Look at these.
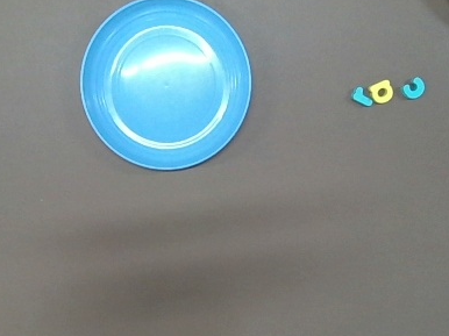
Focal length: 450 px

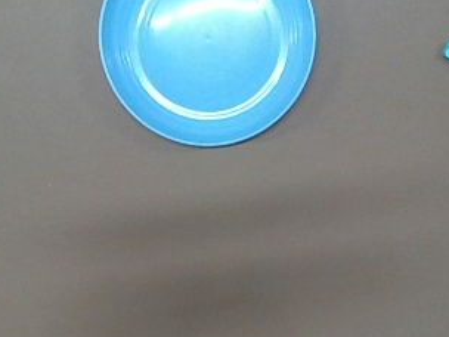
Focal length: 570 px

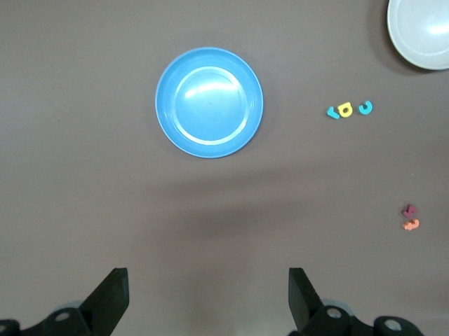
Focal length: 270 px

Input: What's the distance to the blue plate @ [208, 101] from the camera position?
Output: about 20 inches
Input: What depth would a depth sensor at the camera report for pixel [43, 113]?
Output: about 21 inches
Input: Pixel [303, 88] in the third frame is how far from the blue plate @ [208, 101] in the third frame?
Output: about 7 inches
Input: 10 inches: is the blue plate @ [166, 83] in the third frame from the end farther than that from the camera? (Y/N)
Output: Y
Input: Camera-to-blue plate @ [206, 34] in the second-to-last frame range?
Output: about 21 inches
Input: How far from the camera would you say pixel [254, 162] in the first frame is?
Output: about 22 inches
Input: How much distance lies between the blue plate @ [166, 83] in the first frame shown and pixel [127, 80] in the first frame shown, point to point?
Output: about 2 inches
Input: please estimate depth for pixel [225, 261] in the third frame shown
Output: about 23 inches
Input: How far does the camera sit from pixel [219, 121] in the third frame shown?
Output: about 21 inches
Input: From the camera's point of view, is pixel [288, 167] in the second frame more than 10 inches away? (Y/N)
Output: Y
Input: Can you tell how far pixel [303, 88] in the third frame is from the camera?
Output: about 20 inches
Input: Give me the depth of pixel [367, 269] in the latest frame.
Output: about 23 inches
